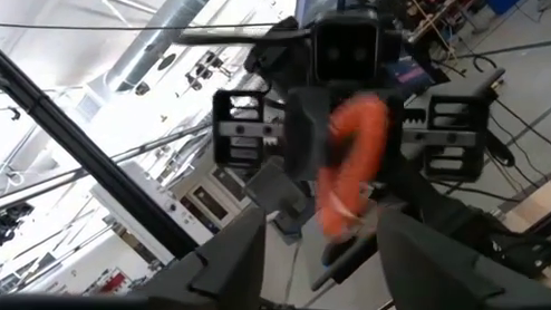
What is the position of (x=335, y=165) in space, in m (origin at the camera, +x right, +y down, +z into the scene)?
(0.028, 0.005, 0.168)

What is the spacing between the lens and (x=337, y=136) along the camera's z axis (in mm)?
169

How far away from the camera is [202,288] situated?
6.1 centimetres

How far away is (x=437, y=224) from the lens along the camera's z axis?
53.6cm

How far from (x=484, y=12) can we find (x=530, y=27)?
0.911 m

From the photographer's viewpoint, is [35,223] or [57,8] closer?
[57,8]

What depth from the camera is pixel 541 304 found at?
0.047 m

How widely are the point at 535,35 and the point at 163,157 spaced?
14.426ft

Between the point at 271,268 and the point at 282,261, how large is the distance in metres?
0.254

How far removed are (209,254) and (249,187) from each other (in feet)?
11.009

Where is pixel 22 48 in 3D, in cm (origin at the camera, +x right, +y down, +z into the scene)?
(-193.7, -81.7, 284.0)

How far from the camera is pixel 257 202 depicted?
340.0 centimetres

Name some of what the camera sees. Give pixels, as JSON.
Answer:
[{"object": "ring", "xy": [355, 158]}]

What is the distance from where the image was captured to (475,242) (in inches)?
21.28

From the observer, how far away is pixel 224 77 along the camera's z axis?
457.4 centimetres

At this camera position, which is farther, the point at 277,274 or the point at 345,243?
the point at 277,274

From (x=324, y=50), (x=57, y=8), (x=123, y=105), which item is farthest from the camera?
(x=123, y=105)

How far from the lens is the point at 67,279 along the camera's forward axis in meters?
4.343
